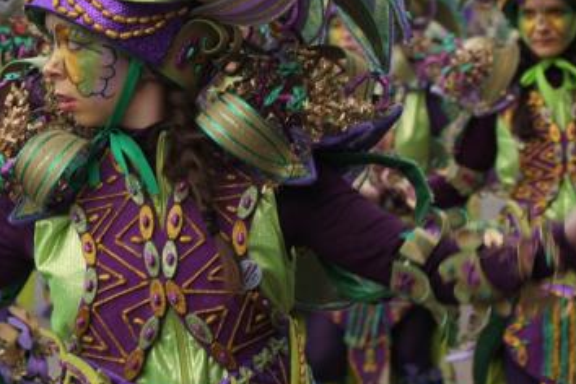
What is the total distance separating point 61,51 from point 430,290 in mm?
931

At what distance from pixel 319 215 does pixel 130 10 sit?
1.96ft

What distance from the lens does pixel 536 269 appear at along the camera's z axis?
20.2 feet

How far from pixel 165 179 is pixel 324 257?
37 centimetres

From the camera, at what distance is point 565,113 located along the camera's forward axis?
11193 mm

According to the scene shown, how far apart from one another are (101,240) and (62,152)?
20 centimetres

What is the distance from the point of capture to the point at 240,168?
6.90m

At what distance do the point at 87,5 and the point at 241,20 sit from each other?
311mm

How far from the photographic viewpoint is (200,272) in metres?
6.79

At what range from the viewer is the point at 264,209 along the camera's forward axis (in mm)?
6871

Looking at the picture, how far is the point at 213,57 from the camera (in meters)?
6.94

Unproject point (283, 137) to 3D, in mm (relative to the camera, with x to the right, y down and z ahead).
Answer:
(-8, -110, 6759)

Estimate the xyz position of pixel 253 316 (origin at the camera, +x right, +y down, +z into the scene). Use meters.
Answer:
(-0.07, 0.25, 6.84)

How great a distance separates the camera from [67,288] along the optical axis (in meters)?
6.87

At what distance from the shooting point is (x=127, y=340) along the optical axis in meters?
6.78

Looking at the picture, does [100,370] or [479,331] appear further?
[479,331]

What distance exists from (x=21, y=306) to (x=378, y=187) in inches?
150

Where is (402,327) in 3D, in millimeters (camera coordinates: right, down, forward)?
(507, 600, 14885)

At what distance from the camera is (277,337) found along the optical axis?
6949 millimetres

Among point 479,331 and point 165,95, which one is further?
point 479,331

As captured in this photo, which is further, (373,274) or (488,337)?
(488,337)
